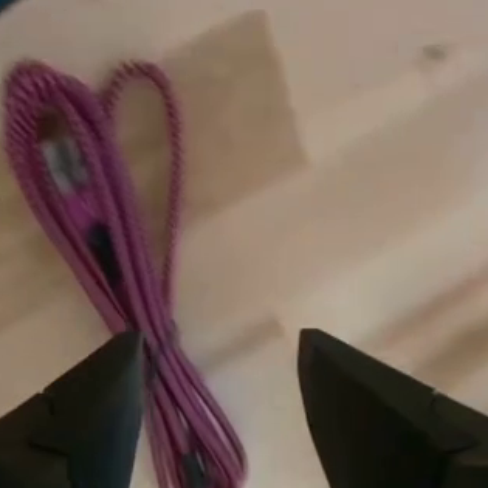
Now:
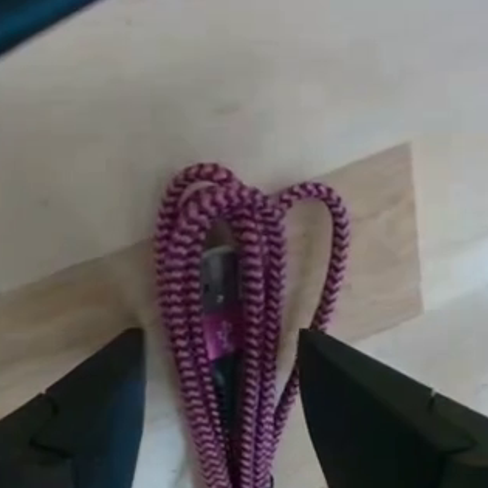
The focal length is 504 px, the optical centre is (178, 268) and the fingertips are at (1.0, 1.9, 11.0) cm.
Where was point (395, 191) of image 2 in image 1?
[256, 52]
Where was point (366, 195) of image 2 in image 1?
[228, 57]
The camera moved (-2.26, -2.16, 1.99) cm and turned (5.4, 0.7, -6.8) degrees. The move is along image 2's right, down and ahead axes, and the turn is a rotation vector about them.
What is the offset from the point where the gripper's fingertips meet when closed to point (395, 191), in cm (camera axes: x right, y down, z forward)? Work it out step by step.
Same point in image 1: (256, 52)
Lens distortion: small
Without the rotation = (256, 52) rotated by (-5.4, -0.7, 6.8) degrees = (269, 116)
Disparity in x = 269 − 395 = -126 px
Pixels from centre = 269 − 178 = 91 px
Depth = (focal length × move right − pixels from centre × move ahead) / disparity = (504 × (-2.26) − 91 × 1.99) / (-126) = (-1139.04 − 181.09) / (-126) = -1320.13 / (-126) = 10.5 cm
Right of the camera = (x − centre x) × depth / focal length = (395 − 178) × 10.5 / 504 = 4.5 cm
Down from the camera = (y − centre y) × depth / focal length = (191 − 268) × 10.5 / 504 = -1.6 cm
From the fingertips = (right, down, depth) − fingertips = (4.5, -1.6, 10.5) − (1.0, 1.9, 11.0) = (3.5, -3.5, -0.5) cm
Would closing now pinch that exact spot? no
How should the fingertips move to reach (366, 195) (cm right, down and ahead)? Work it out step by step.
Same point in image 1: (228, 57)
Lens distortion: small
Without the rotation = (228, 57) rotated by (-5.4, -0.7, 6.8) degrees = (241, 118)
Disparity in x = 241 − 366 = -125 px
Pixels from centre = 241 − 178 = 63 px
Depth = (focal length × move right − pixels from centre × move ahead) / disparity = (504 × (-2.26) − 63 × 1.99) / (-125) = (-1139.04 − 125.37) / (-125) = -1264.41 / (-125) = 10.1 cm
Right of the camera = (x − centre x) × depth / focal length = (366 − 178) × 10.1 / 504 = 3.8 cm
Down from the camera = (y − centre y) × depth / focal length = (195 − 268) × 10.1 / 504 = -1.5 cm
From the fingertips = (right, down, depth) − fingertips = (3.8, -1.5, 10.1) − (1.0, 1.9, 11.0) = (2.8, -3.4, -0.9) cm
Would closing now pinch that exact spot? no
